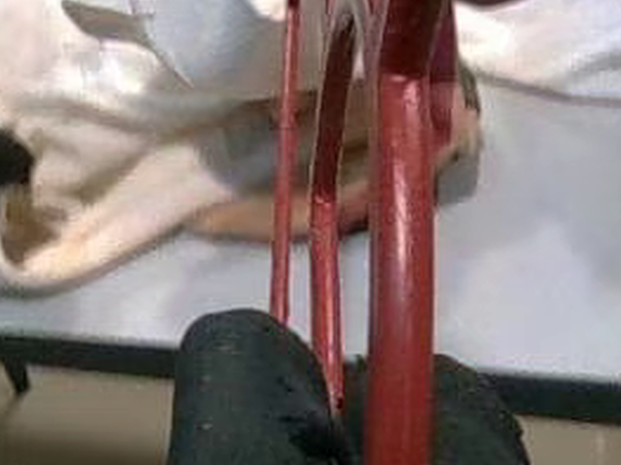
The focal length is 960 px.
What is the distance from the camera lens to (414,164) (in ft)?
0.204

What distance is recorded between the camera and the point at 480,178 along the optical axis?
0.313 m

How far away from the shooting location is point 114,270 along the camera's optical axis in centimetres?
31.6

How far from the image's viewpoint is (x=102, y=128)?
1.146 feet

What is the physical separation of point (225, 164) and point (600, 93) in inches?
5.21

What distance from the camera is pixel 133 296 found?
0.984 ft

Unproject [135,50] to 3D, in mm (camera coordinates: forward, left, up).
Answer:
(355, 65, 66)

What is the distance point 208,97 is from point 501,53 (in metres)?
0.123

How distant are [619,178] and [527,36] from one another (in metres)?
0.099

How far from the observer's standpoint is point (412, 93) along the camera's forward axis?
66 mm

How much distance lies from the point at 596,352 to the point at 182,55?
0.475 ft

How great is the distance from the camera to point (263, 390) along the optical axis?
0.072m

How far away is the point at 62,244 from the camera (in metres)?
0.325

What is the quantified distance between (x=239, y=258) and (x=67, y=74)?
0.116 meters

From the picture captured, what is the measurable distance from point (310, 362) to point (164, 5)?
21.3cm

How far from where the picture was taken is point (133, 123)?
342 millimetres

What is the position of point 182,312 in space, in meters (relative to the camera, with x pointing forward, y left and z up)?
(0.286, 0.039, -0.025)

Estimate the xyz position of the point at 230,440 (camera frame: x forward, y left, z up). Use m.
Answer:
(0.066, 0.006, -0.015)
